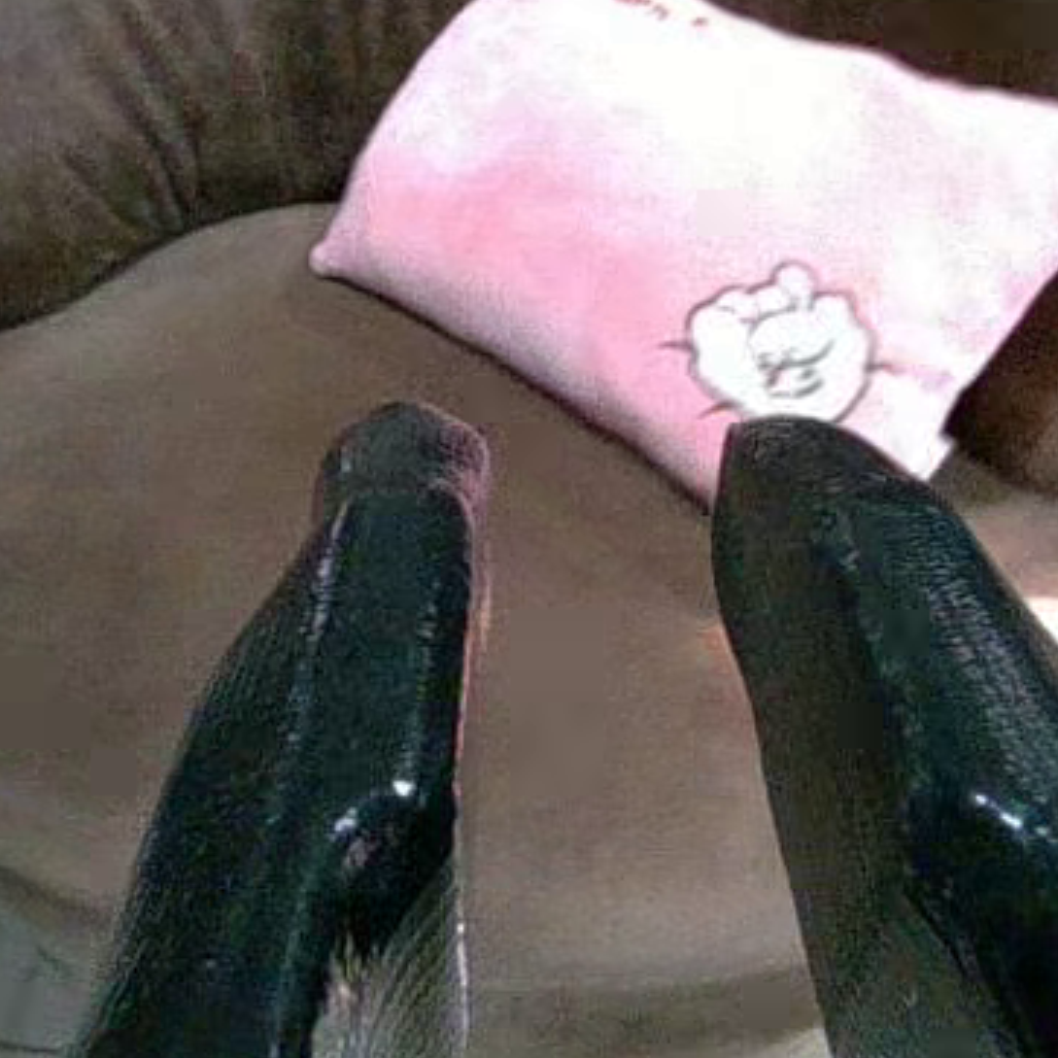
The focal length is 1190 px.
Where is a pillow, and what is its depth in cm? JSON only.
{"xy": [706, 217], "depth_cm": 54.5}
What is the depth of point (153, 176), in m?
0.75
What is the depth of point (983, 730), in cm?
6.1
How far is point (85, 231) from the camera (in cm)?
72.4
